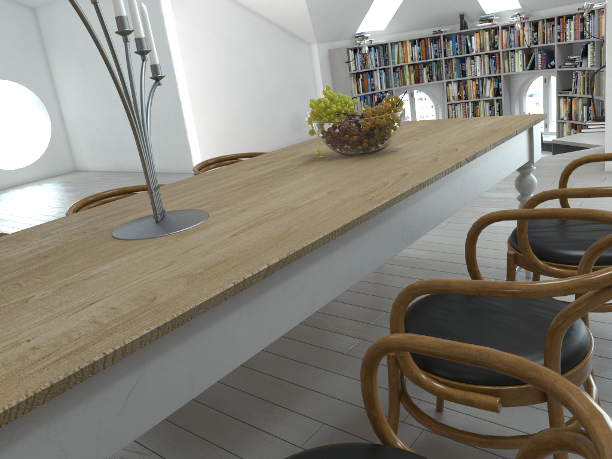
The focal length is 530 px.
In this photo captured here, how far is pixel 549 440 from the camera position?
692 mm

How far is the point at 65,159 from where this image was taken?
8.91 meters

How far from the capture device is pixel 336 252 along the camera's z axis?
1285mm

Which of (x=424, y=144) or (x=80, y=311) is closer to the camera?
(x=80, y=311)

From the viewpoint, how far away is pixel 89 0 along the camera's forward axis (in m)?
7.40

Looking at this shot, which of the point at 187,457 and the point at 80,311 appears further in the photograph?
the point at 187,457

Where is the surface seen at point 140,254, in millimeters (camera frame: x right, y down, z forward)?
(-386, 95, 1233)

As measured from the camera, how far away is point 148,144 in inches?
56.8

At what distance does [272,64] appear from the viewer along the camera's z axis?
783 centimetres

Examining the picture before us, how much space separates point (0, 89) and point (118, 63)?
51.0ft

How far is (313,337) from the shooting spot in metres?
2.37

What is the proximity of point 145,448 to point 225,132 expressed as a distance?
226 inches

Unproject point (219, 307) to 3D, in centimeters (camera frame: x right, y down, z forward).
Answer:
(-16, 18, 100)

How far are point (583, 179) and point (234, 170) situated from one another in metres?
3.20

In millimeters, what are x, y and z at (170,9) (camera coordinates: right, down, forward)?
(-1642, -2471, 6426)

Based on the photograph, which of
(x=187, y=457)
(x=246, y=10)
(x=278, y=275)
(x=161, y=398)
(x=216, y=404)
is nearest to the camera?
(x=161, y=398)

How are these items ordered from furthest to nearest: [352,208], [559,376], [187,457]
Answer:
[187,457]
[352,208]
[559,376]

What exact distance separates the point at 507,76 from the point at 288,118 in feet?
12.5

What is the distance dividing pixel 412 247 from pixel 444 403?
1.55m

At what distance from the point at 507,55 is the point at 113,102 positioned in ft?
20.5

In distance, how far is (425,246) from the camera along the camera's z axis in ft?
10.7

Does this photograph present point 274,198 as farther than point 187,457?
No

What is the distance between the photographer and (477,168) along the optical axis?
6.36 ft
